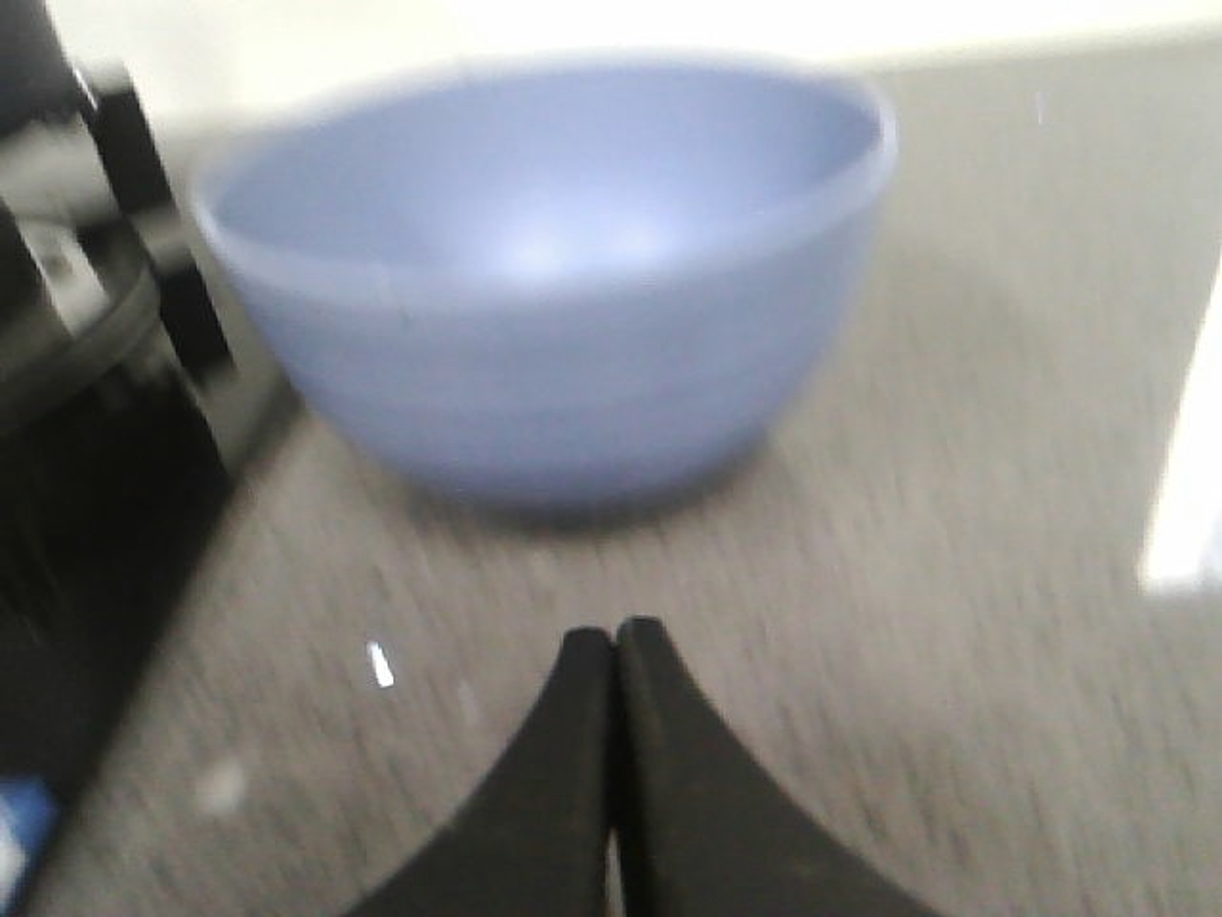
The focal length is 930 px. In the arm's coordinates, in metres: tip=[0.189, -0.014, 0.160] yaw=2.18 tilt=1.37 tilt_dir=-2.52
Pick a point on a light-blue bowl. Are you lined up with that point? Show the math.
Light-blue bowl: at (676, 277)
Going straight down, the gripper lands at: (653, 910)
Error right in the picture ≈ 0.012 m
Error up in the picture ≈ 0.052 m
Picture right, in the arm's axes = (cos(yaw), sin(yaw)) = (cos(2.18), sin(2.18)) = (-0.572, 0.820)
Picture up, in the arm's axes = (-sin(yaw), cos(yaw)) = (-0.820, -0.572)
Move = error right × picture right + error up × picture up = 0.012 × (-0.572, 0.820) + 0.052 × (-0.820, -0.572) = (-0.050, -0.020) m
New position = tip + move = (0.189, -0.014) + (-0.050, -0.020) = (0.139, -0.034) m
Length of the move = √((-0.050)² + (-0.020)²) = 0.054 m
Lined up (within 0.02 m)? 0.054 ≥ 0.02, so no
